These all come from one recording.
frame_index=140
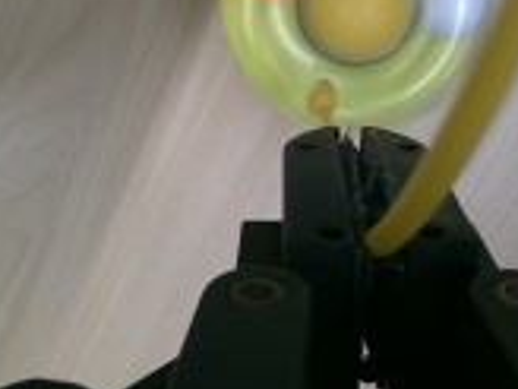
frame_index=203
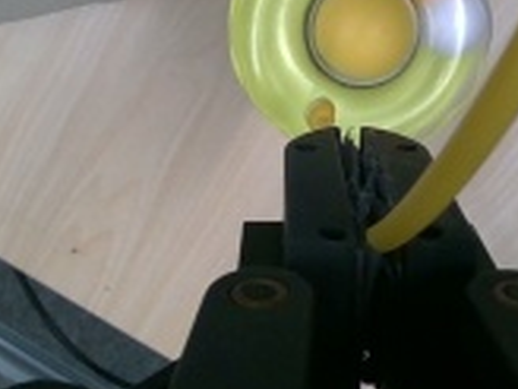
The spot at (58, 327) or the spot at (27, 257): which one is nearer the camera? The spot at (27, 257).
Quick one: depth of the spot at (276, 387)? 0.062 metres.
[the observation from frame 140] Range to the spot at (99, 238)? 0.303 metres.
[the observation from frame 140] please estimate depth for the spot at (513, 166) 0.286 metres.
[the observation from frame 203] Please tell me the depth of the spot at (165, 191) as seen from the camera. 0.420 metres.
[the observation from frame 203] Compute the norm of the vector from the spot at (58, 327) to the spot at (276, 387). 1.271 metres.
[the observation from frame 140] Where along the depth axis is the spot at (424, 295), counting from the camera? 0.082 metres.
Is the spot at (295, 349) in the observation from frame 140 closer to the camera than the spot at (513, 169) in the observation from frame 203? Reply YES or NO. YES.
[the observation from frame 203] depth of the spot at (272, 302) 0.074 metres.
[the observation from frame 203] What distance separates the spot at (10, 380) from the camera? 1.318 metres.
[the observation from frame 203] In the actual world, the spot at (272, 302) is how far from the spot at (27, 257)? 0.412 metres.
